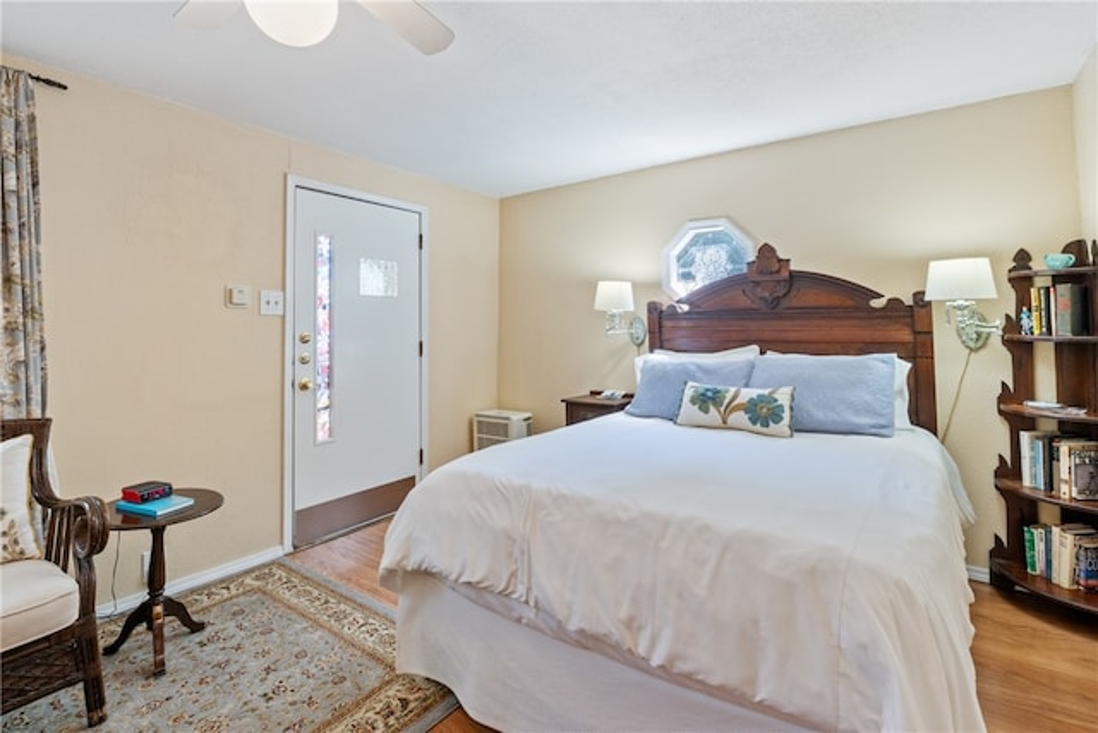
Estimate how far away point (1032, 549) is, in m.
2.480
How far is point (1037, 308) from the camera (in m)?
2.402
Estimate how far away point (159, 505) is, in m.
2.010
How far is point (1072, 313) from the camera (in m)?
2.328
